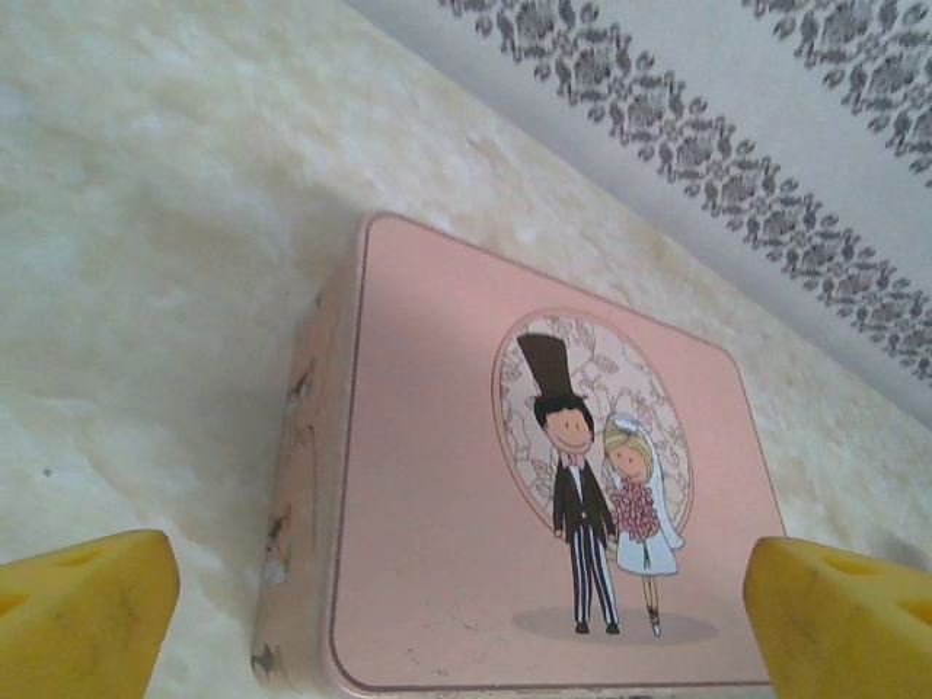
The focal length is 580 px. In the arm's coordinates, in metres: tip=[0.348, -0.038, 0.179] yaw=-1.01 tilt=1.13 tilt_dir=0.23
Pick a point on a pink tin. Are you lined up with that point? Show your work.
Pink tin: at (539, 495)
Going straight down, the gripper lands at: (210, 647)
Offset right in the picture ≈ 0.089 m
Offset up in the picture ≈ 0.051 m
Picture right, in the arm's axes = (cos(yaw), sin(yaw)) = (cos(-1.01), sin(-1.01)) = (0.532, -0.847)
Picture up, in the arm's axes = (-sin(yaw), cos(yaw)) = (0.847, 0.532)
Move = offset right × picture right + offset up × picture up = 0.089 × (0.532, -0.847) + 0.051 × (0.847, 0.532) = (0.091, -0.048) m
New position = tip + move = (0.348, -0.038) + (0.091, -0.048) = (0.439, -0.086) m
Distance to move = √(0.091² + (-0.048)²) = 0.103 m
Lined up (within 0.02 m)? 0.103 ≥ 0.02, so no
